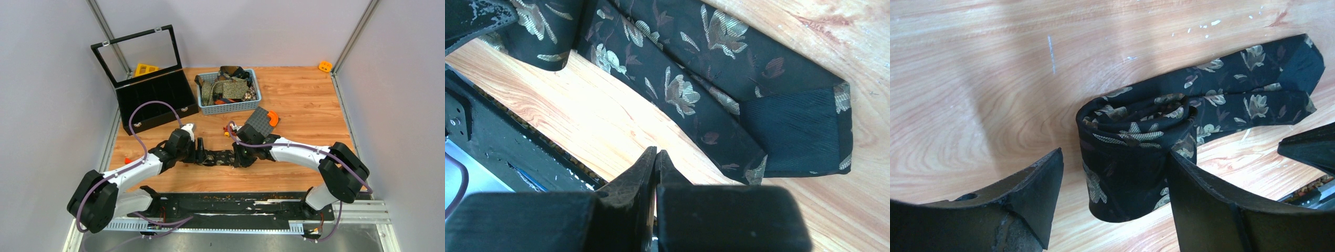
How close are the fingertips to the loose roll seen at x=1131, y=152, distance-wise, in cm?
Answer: Approximately 2.8 cm
